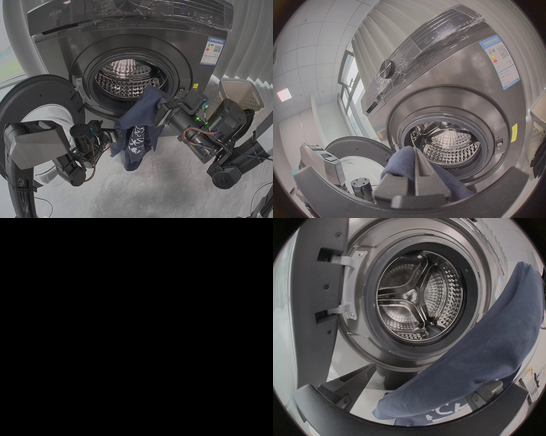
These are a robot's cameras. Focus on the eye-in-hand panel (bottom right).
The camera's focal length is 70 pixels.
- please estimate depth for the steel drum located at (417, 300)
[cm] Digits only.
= 44.3
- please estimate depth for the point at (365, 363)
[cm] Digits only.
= 20.4
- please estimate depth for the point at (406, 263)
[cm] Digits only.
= 32.9
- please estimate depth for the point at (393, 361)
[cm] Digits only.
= 22.8
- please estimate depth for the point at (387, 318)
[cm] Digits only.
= 45.7
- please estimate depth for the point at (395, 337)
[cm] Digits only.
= 25.6
